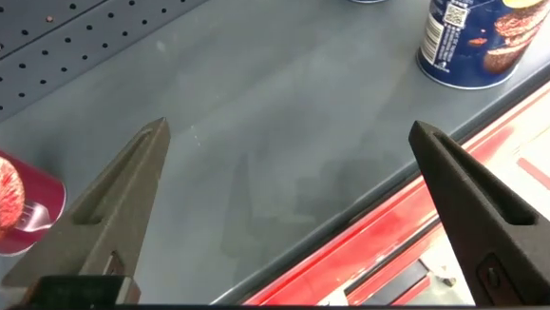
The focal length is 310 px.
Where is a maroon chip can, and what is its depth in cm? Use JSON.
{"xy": [14, 195], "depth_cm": 20.6}
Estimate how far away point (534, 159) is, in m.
0.393
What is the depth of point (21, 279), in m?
0.065
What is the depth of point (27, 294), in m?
0.062
